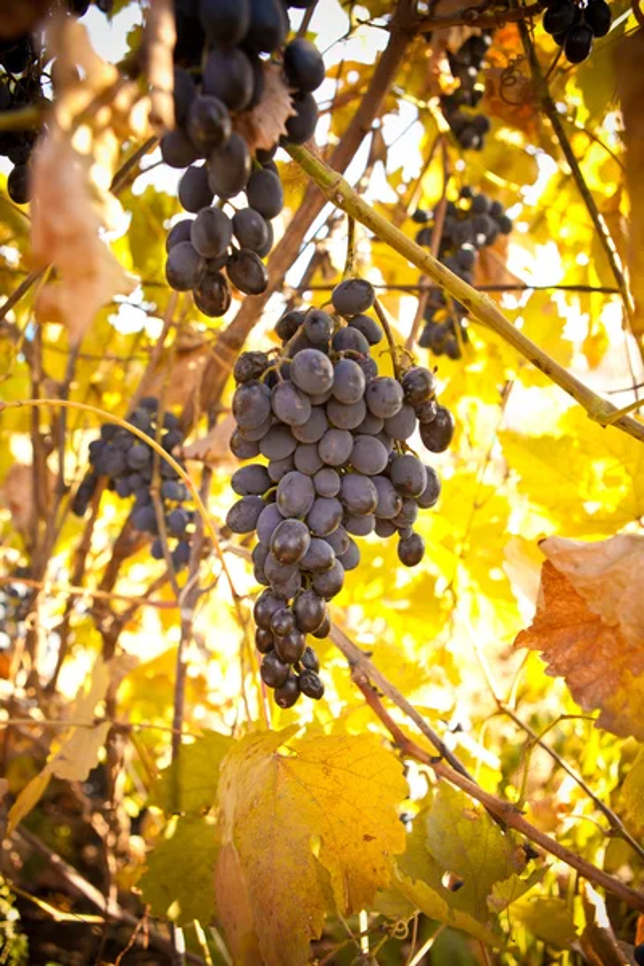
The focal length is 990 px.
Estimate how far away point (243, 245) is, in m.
0.41
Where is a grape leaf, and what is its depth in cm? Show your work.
Pixel: (308, 831)
Edges: (276, 965), (332, 736)
Size in the image = √((332 - 276)² + (965 - 736)²) = 236 px
Real size ≈ 11.5 cm
Distance from the camera = focal length · real size / size in the image = 990 · 11.5 / 236 = 48.2 cm
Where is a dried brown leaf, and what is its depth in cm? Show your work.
Pixel: (266, 113)
Edges: (251, 152), (280, 70)
Size in the image = √((280 - 251)² + (152 - 70)²) = 87 px
Real size ≈ 3.1 cm
Distance from the camera = focal length · real size / size in the image = 990 · 3.1 / 87 = 35.3 cm
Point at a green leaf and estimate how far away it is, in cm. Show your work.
Pixel: (182, 871)
Edges: (173, 921), (194, 817)
Size in the image = √((194 - 173)² + (921 - 817)²) = 106 px
Real size ≈ 6.1 cm
Distance from the camera = focal length · real size / size in the image = 990 · 6.1 / 106 = 57.0 cm
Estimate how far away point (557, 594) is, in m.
0.49
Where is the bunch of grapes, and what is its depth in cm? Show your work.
Pixel: (324, 472)
Edges: (285, 707), (356, 279)
Size in the image = √((356 - 285)² + (707 - 279)²) = 434 px
Real size ≈ 20.0 cm
Distance from the camera = focal length · real size / size in the image = 990 · 20.0 / 434 = 45.6 cm
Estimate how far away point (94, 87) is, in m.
0.32
